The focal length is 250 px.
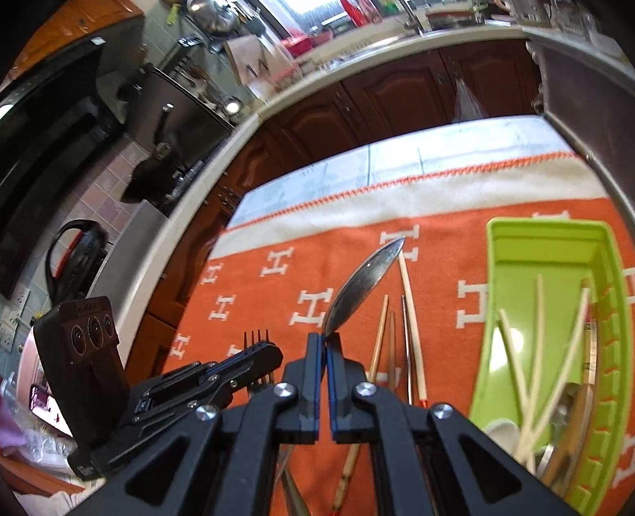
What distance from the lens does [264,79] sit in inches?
38.96

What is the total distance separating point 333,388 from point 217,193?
0.70 m

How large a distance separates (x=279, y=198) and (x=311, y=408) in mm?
452

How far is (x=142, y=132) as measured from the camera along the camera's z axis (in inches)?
32.10

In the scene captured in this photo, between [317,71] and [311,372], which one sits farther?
[317,71]

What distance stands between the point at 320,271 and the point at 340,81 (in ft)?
2.51

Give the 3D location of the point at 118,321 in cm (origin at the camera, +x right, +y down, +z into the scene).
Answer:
(-43.3, 12.7, 40.2)

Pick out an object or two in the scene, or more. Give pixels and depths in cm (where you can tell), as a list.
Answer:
- spoon (364, 279): 12.4 cm
- green tray (546, 246)
- fork (258, 341)

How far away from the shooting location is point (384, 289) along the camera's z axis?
23.5cm

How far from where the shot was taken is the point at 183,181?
0.76m

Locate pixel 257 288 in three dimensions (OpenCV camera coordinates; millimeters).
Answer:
(-85, 42, 346)

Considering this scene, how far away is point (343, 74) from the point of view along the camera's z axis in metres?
0.69

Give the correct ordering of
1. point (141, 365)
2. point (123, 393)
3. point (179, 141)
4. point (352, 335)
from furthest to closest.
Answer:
1. point (179, 141)
2. point (141, 365)
3. point (352, 335)
4. point (123, 393)

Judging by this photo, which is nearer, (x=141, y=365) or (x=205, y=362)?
(x=205, y=362)

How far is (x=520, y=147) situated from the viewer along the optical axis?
0.24 meters

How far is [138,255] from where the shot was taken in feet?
1.60

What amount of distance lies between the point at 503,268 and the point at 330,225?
22.2cm

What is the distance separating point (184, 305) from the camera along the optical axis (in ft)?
1.75
